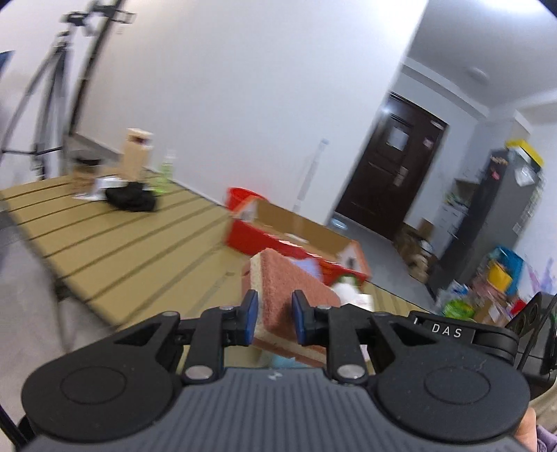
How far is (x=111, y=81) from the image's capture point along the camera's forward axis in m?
1.912

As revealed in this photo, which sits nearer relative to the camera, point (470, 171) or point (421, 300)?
point (421, 300)

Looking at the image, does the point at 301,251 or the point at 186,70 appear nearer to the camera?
the point at 301,251

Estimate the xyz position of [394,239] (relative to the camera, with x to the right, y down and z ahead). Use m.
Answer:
(1.833, 0.096, 3.707)

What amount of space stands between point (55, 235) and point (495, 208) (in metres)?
2.829

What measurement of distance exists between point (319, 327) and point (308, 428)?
5.9cm

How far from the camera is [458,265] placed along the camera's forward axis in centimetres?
206.1

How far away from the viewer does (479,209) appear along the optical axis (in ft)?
6.630

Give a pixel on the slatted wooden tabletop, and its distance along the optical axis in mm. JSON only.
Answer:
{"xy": [114, 250], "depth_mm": 378}

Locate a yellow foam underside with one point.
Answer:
(278, 306)

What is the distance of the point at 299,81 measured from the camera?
1.548 meters

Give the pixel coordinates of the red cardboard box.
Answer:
(296, 240)

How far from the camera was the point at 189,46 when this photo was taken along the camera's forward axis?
1.644 metres

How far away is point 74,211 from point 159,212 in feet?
0.680

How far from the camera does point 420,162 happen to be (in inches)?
133.39

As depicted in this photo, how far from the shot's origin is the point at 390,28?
1.267 metres

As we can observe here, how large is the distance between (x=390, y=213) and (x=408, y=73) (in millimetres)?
2243

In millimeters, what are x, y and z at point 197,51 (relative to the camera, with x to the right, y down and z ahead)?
(-630, -1461, 1643)

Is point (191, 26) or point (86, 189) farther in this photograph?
point (191, 26)

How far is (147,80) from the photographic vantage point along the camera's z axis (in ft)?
5.956
